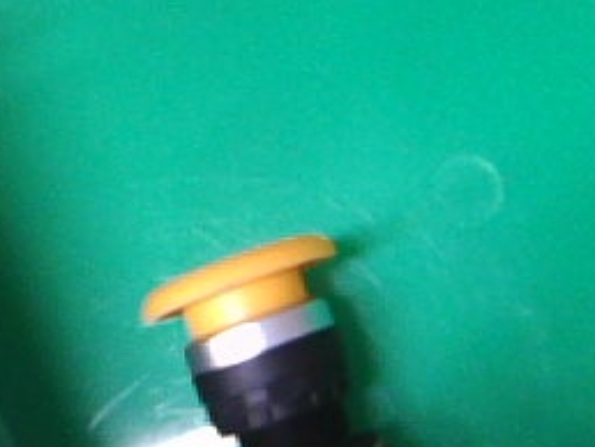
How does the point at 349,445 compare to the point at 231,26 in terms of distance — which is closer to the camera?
the point at 349,445

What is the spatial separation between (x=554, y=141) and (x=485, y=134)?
0.014 m

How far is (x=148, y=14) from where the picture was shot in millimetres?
250

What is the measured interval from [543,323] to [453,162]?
38mm

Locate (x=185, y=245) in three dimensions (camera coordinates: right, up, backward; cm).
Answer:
(-2.4, -0.5, -24.0)

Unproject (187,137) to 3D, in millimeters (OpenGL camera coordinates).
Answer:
(-23, 18, -244)

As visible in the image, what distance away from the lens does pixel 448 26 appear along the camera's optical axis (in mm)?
245

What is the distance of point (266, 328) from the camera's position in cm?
20.8

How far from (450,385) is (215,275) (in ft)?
0.190

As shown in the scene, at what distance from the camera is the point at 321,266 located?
238 mm

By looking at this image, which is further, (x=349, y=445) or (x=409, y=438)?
(x=409, y=438)

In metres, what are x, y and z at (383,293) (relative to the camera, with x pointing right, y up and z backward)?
(0.018, -0.015, -0.237)

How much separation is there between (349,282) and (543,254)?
0.040 m

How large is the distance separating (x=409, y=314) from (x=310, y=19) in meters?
0.066

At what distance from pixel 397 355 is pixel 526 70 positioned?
0.212ft

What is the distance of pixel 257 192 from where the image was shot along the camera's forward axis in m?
0.242

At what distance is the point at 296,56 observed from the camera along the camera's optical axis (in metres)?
0.246

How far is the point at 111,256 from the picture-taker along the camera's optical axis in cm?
24.0

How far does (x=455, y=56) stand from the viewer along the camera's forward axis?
0.243 meters

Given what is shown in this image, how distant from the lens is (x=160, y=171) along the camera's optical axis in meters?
0.243
